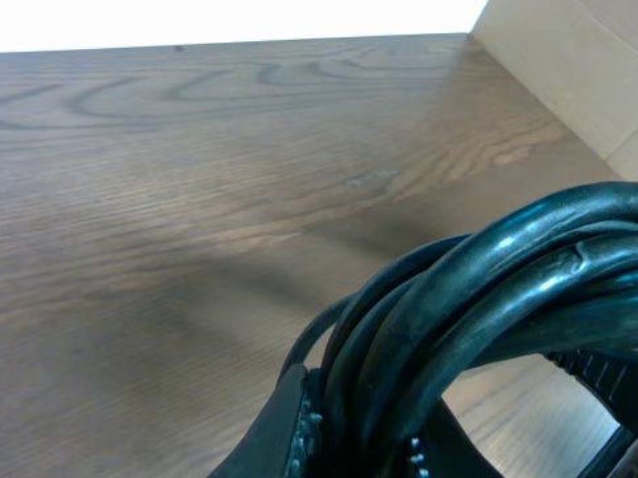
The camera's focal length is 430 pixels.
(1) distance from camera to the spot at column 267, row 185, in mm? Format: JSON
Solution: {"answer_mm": 519}
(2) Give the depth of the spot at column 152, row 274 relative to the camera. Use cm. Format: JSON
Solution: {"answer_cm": 41.7}
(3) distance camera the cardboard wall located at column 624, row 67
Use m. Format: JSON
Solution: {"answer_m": 0.713}
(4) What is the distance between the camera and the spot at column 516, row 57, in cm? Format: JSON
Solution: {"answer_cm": 87.1}
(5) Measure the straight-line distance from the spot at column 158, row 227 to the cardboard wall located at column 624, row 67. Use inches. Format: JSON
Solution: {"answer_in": 31.7}
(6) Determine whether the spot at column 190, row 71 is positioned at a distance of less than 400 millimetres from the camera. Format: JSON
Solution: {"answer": false}
